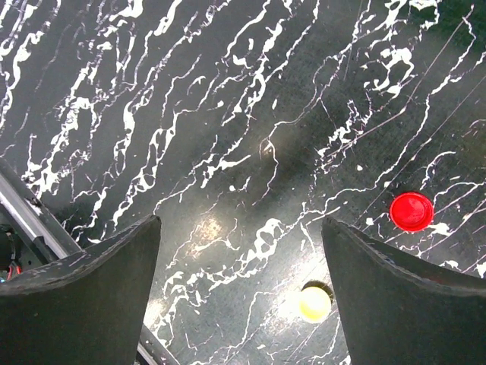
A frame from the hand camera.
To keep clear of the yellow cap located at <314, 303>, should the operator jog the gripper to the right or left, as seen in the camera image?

Left

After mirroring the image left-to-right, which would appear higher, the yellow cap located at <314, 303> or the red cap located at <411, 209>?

The red cap

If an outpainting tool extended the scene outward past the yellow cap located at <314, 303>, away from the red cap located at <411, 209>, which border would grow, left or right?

Left

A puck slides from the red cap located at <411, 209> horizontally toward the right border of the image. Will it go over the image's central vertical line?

No

